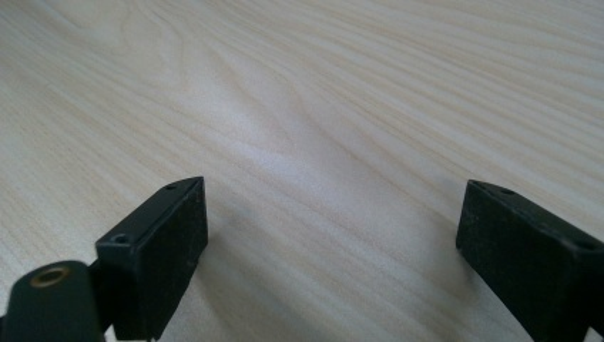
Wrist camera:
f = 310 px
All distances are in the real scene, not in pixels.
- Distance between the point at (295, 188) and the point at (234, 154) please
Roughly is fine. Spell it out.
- Three centimetres
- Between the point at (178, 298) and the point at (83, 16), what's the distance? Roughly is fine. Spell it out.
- Sixteen centimetres
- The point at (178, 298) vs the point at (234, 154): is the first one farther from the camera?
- No
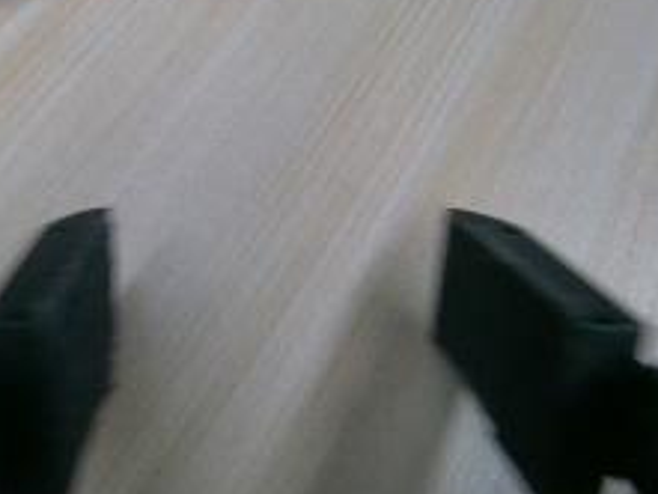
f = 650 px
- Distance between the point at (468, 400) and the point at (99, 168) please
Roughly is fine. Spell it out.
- Eight centimetres
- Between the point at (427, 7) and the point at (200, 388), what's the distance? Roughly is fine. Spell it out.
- Ten centimetres
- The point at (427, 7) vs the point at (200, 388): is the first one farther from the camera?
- Yes
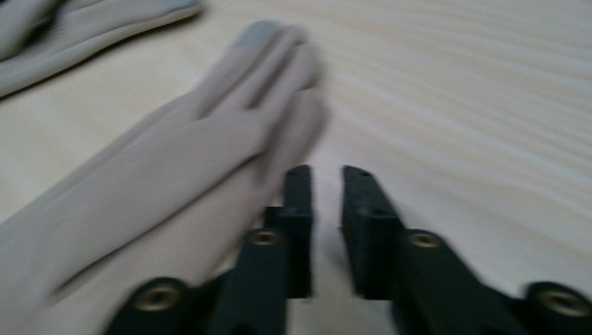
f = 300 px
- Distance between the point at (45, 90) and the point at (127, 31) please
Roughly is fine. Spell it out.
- Six centimetres
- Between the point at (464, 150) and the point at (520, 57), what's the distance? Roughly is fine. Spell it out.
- Seven centimetres
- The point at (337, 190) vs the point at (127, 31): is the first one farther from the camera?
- No
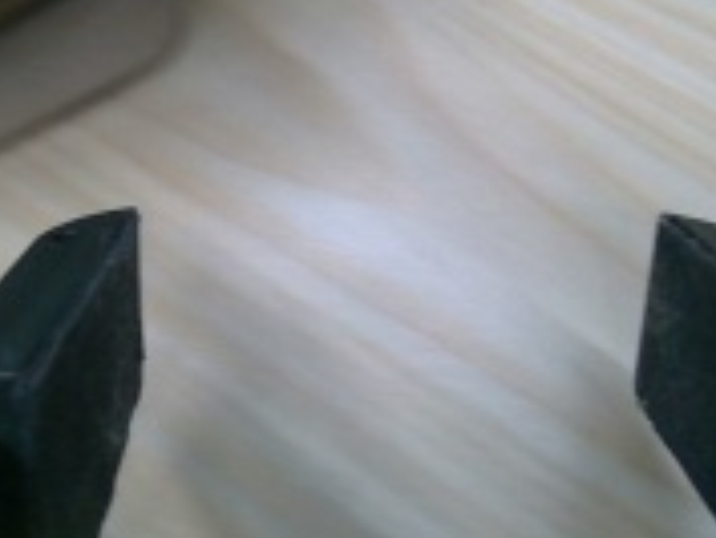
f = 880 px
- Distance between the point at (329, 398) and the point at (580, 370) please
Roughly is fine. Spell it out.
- Three centimetres
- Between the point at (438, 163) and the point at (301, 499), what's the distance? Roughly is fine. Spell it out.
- Five centimetres
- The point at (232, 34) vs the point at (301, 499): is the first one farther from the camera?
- Yes
